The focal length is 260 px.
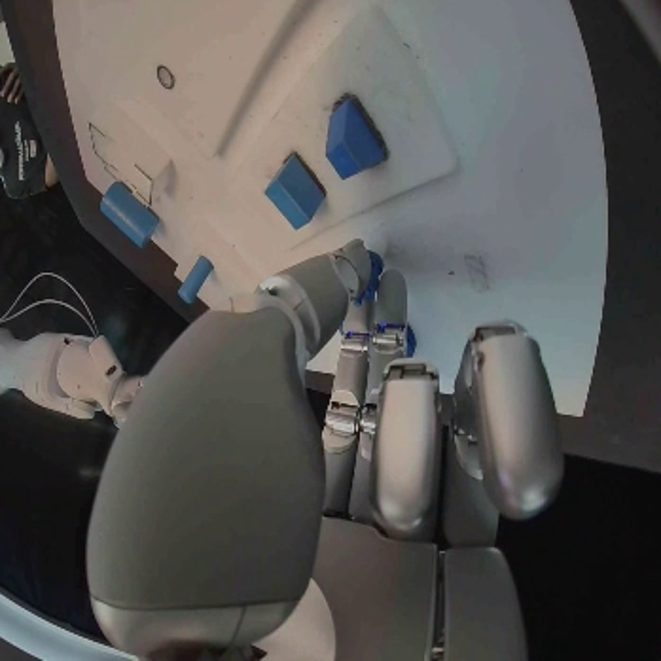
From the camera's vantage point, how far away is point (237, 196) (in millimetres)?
148

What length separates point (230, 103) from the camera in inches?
3.83

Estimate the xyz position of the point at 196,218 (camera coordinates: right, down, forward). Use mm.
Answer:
(-116, -82, 201)

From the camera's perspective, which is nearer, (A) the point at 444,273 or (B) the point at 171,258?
(A) the point at 444,273

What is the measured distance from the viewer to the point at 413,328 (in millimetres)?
178

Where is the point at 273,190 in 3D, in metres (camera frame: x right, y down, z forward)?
(-0.024, -0.049, 0.105)

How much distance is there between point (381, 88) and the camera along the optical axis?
0.073m

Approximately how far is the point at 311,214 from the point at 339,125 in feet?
0.125

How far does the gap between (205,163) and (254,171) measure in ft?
0.157

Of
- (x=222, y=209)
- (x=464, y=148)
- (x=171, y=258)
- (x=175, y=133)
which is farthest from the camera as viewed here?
(x=171, y=258)

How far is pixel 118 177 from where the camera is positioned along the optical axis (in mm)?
177

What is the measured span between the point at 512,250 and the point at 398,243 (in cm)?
5.6

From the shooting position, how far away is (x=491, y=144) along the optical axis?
0.076 m

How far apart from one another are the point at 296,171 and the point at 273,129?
0.062ft

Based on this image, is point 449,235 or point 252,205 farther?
point 252,205

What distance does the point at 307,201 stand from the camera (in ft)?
0.363

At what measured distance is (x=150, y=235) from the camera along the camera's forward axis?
23.5 cm

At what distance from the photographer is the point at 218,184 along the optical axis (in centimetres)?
15.7

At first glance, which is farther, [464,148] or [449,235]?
[449,235]

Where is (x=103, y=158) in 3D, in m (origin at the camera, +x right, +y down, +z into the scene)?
(-0.184, -0.125, 0.147)

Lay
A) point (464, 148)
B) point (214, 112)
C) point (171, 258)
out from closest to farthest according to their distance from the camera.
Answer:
point (464, 148) → point (214, 112) → point (171, 258)

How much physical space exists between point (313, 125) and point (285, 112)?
0.013 metres

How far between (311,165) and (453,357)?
0.458 ft
